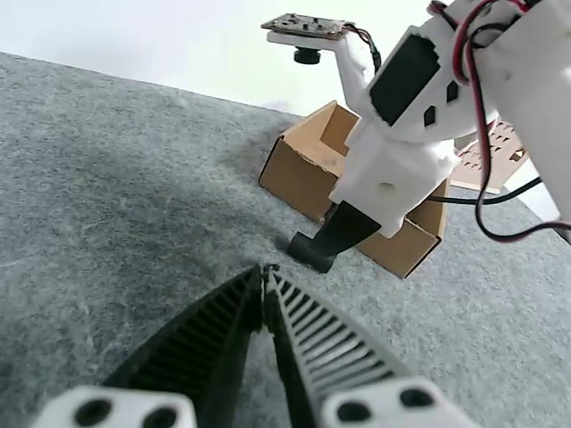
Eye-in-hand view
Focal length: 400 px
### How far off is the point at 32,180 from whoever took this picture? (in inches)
9.8 inches

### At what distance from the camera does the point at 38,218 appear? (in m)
0.229 meters

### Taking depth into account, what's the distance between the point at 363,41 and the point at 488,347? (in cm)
24.9 centimeters

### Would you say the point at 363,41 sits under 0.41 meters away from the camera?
yes

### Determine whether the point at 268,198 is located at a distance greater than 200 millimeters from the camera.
yes

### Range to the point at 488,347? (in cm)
31.1 centimeters

